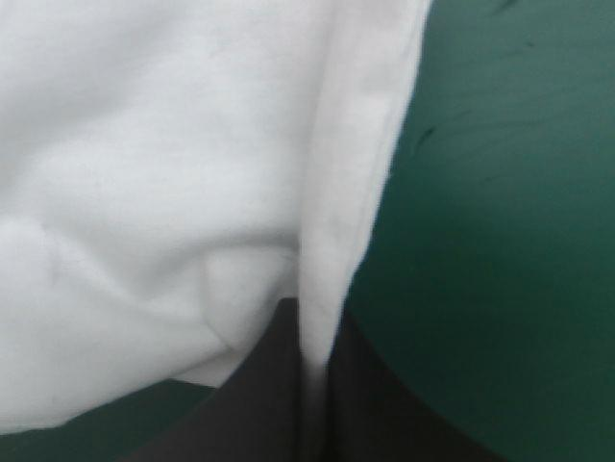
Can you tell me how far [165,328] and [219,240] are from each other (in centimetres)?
2.9

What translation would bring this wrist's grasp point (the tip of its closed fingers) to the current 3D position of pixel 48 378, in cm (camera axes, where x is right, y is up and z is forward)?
(-6.8, -1.2, 0.1)

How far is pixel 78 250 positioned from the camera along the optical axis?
4.50 inches

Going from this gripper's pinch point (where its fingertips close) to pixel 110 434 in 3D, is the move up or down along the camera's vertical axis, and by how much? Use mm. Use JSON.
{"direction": "down", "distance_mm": 34}

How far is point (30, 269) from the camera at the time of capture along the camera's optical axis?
4.52 inches

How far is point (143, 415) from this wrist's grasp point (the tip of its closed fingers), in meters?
0.056

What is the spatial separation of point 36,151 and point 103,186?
0.017 m

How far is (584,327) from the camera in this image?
0.112m

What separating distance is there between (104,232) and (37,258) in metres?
0.019

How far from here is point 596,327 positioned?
4.37 inches

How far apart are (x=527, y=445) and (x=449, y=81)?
9.6cm

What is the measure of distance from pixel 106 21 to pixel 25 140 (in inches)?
1.26

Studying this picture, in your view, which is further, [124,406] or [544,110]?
[124,406]

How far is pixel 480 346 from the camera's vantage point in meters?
0.117

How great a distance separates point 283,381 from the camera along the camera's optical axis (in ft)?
0.266

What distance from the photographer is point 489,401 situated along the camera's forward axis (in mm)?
122

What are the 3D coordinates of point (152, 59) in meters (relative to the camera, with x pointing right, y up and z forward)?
(-0.032, 0.031, 0.101)

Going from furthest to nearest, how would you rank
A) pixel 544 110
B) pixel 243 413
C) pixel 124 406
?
pixel 124 406 > pixel 544 110 > pixel 243 413

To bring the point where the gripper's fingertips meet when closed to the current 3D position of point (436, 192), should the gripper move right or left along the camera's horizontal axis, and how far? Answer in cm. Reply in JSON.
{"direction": "right", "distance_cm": 2.7}

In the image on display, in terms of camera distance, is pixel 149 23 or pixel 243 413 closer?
pixel 243 413

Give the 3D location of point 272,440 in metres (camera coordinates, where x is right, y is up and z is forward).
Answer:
(-0.005, -0.031, 0.064)

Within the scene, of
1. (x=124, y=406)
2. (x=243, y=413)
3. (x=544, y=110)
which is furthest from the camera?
(x=124, y=406)

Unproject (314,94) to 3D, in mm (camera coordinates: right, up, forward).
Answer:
(2, 25, 103)

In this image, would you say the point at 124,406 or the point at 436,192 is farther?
the point at 124,406

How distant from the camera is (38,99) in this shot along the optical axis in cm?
10.2

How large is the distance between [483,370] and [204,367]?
0.071m

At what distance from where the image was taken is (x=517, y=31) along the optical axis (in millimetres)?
91
